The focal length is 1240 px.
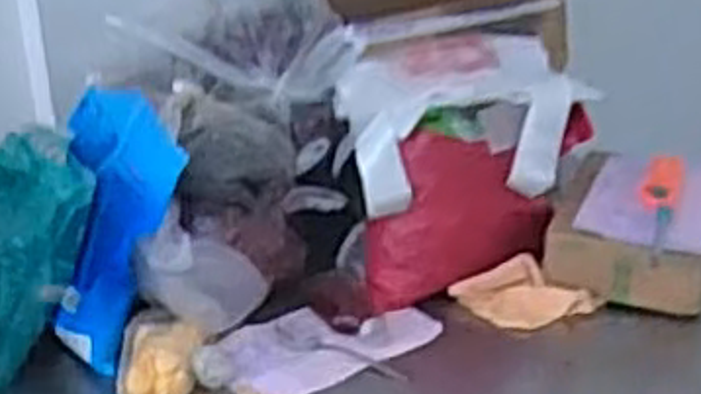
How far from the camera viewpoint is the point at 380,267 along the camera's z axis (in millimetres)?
1317

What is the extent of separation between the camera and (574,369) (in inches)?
50.00

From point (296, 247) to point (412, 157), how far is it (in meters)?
0.187

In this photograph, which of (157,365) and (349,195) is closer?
(157,365)

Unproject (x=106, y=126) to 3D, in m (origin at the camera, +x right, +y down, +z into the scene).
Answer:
(-0.238, -0.069, 1.208)

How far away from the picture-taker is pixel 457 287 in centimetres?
132.0

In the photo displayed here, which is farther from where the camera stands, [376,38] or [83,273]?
[376,38]

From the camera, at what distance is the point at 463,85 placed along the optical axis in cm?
127.9

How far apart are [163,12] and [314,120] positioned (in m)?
0.196

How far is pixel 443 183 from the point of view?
4.166 feet

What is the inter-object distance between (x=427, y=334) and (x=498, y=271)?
4.40 inches

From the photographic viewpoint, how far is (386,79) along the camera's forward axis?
1.297m

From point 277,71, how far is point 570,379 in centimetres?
44.2

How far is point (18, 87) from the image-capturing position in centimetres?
128.8

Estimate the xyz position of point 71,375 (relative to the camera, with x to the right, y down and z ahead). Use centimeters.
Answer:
(-27.3, 17.4, 119.9)

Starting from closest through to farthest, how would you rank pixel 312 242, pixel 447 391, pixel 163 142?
pixel 163 142 < pixel 447 391 < pixel 312 242

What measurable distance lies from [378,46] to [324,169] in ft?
0.470

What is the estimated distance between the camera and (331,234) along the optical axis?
1377mm

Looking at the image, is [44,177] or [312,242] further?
[312,242]

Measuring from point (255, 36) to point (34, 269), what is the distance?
0.343 metres

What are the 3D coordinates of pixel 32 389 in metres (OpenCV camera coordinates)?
(-0.310, 0.187, 1.193)

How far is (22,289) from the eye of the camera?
3.837ft

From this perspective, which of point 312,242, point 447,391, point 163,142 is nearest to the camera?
point 163,142
